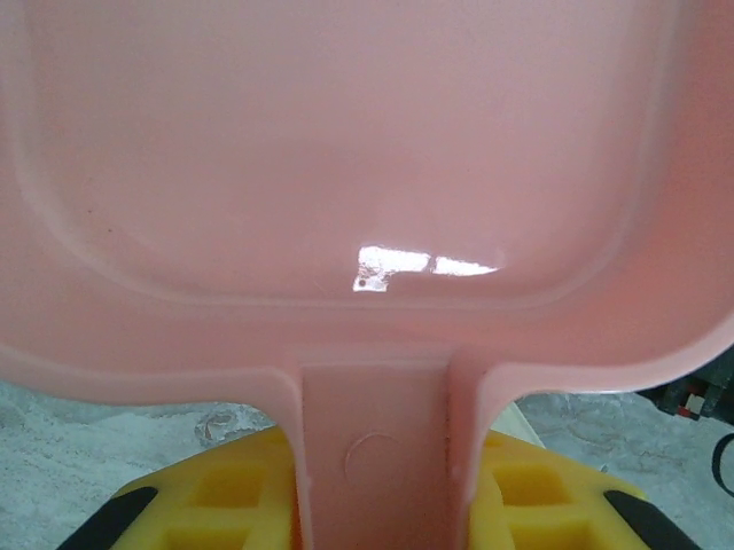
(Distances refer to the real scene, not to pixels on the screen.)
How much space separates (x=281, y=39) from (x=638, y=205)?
0.254 feet

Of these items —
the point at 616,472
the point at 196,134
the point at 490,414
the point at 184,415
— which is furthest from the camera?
the point at 616,472

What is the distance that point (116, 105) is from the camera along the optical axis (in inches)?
3.16

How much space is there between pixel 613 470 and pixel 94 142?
0.473 metres

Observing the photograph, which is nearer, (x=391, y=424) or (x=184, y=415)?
(x=391, y=424)

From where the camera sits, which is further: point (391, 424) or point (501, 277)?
point (501, 277)

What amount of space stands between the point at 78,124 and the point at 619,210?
106mm

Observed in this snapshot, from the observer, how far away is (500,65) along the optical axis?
0.283 ft

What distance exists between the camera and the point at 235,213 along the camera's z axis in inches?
3.38

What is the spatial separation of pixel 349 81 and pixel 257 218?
0.101ft

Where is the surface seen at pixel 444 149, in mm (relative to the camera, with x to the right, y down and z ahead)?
(14, -25, 88)

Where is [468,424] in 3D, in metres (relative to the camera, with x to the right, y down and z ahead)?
(0.013, 0.020, 0.061)

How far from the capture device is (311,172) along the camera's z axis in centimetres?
8.6

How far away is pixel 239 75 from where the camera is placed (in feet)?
0.265

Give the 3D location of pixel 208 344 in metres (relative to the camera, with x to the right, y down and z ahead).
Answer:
(-0.025, 0.010, 0.067)

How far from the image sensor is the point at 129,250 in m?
0.085

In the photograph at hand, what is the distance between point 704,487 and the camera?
43.9 cm

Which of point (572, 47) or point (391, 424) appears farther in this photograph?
point (572, 47)

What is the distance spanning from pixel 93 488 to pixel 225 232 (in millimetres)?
275

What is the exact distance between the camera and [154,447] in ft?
0.968

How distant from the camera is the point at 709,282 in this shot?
0.076 m

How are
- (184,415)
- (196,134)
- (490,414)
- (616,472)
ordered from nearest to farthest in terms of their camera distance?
(490,414)
(196,134)
(184,415)
(616,472)

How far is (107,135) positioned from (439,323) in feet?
0.229
